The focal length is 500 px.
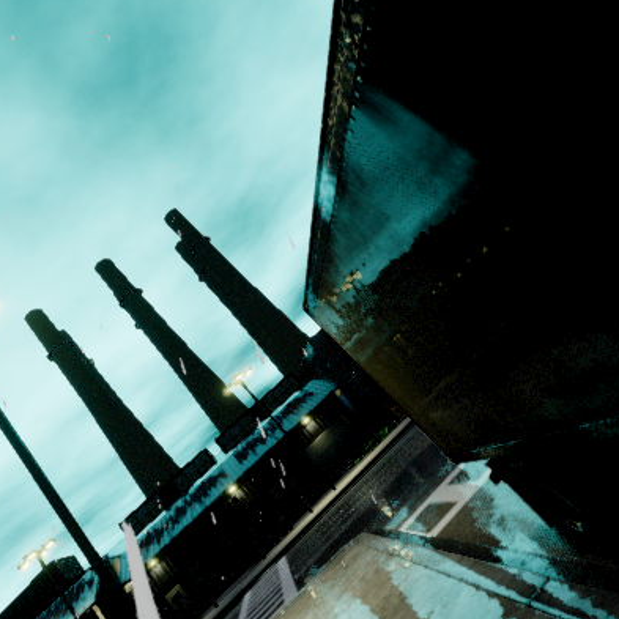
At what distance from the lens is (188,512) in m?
42.6

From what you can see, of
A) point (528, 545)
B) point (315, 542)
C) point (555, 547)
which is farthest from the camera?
point (315, 542)

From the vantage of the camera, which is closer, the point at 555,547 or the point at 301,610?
the point at 555,547

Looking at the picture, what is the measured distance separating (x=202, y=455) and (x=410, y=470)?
37.3 m

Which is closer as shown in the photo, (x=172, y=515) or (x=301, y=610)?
(x=301, y=610)

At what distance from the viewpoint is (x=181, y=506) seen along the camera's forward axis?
147 ft

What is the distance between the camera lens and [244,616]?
66.6 ft

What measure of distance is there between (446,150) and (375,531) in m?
12.7

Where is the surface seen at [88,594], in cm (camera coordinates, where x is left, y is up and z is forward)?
(1544, -1985, 3440)

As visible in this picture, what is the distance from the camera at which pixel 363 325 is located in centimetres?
590

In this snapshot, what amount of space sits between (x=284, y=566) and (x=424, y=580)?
61.7 ft

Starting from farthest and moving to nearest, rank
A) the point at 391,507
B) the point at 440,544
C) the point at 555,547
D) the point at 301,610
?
the point at 391,507 > the point at 301,610 > the point at 440,544 > the point at 555,547

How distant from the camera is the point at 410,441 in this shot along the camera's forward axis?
25362 millimetres

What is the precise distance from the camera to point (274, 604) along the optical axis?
56.4 feet

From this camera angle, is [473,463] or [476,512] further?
[473,463]

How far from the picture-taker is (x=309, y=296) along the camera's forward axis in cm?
687

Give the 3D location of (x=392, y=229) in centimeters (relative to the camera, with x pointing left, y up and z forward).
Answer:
(-63, 62, 394)

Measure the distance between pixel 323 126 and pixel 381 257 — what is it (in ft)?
4.10

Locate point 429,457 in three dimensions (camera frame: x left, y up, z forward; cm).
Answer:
(-386, -485, 1721)

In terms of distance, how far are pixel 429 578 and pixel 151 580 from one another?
44.9 m

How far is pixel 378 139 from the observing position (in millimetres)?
3298

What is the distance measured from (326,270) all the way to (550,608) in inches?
140

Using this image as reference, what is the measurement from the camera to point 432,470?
1499 cm
